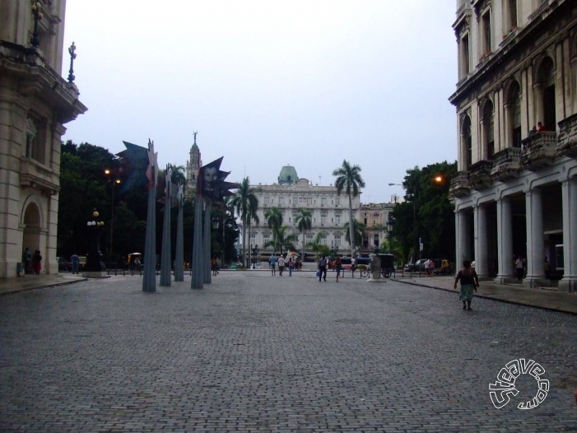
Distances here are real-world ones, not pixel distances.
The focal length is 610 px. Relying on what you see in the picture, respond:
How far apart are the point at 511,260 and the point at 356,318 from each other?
19690 mm

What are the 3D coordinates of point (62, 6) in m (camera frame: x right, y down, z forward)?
(-13.78, -12.84, 37.21)

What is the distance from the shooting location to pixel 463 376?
764 cm

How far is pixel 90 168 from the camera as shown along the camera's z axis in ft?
207

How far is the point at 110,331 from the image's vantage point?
1154 centimetres

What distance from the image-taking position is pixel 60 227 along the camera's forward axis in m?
56.7

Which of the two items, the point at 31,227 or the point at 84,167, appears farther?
the point at 84,167

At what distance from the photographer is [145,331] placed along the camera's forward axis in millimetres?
11600

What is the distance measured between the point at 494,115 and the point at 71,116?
2430 cm

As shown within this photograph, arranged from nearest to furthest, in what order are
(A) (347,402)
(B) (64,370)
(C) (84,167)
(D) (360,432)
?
(D) (360,432) → (A) (347,402) → (B) (64,370) → (C) (84,167)

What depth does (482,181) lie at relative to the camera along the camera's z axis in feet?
108

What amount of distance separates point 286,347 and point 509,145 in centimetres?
2473

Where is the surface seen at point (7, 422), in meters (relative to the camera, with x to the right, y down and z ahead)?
(-2.52, 1.85, 5.46)

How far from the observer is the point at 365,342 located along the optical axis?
1053cm

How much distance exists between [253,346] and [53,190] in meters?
27.9

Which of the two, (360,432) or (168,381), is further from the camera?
(168,381)

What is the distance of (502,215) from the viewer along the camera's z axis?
103 ft

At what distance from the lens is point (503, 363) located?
858 cm

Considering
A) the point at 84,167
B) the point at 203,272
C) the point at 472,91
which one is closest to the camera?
the point at 203,272

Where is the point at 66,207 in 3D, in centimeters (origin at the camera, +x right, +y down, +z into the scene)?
(-1983, -77, 5436)

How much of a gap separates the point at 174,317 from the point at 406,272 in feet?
165

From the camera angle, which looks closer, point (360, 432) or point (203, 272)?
point (360, 432)

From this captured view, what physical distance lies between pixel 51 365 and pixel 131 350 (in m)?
1.51
